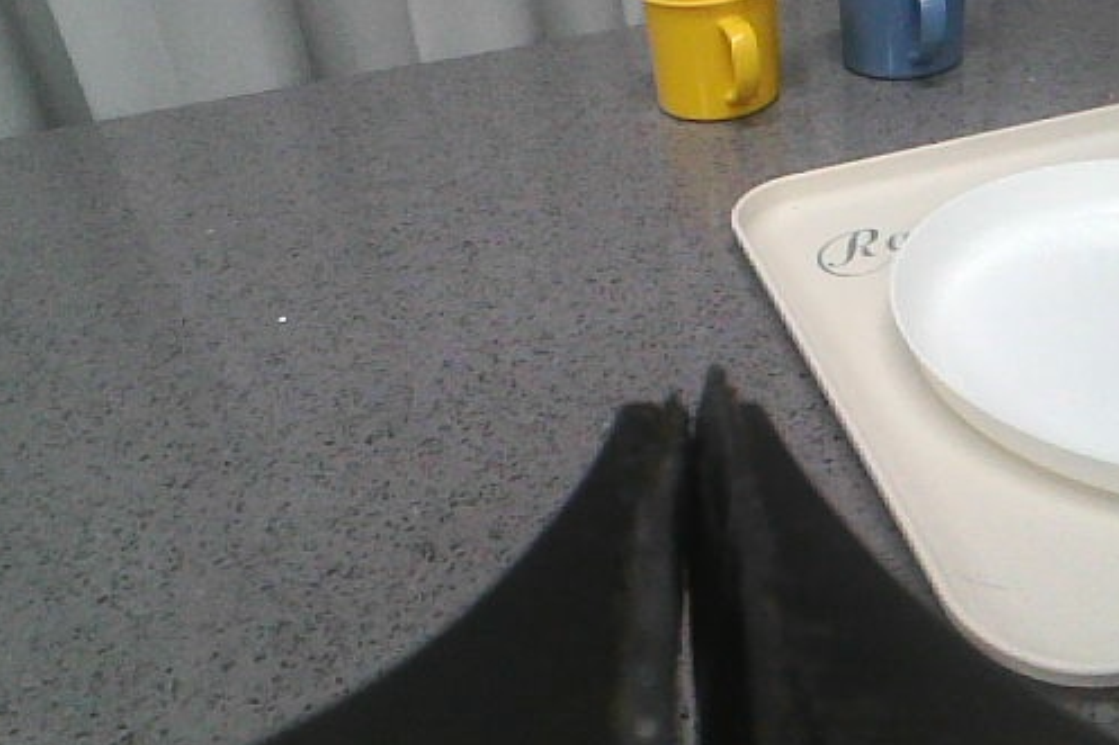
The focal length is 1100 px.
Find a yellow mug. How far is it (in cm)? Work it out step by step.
Position in the image: (712, 32)
Endpoints: (649, 37), (777, 37)
Size in the image = 777 − 649 = 128 px
True size ≈ 6.8 cm
Distance from the camera = focal length × true size ÷ size in the image = 1100 × 6.8 ÷ 128 = 58.4 cm
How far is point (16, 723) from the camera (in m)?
0.30
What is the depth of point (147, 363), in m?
0.44
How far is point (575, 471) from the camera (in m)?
0.36
